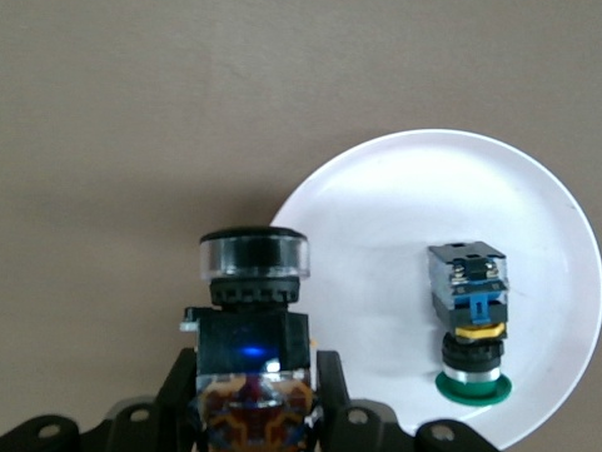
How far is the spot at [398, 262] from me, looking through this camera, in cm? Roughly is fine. 27
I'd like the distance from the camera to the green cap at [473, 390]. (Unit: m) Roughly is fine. 0.25
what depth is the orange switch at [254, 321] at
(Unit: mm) 136
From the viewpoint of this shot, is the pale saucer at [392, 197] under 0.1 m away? No
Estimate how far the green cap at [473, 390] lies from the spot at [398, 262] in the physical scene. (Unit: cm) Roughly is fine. 7
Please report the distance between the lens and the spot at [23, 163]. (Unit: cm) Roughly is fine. 26
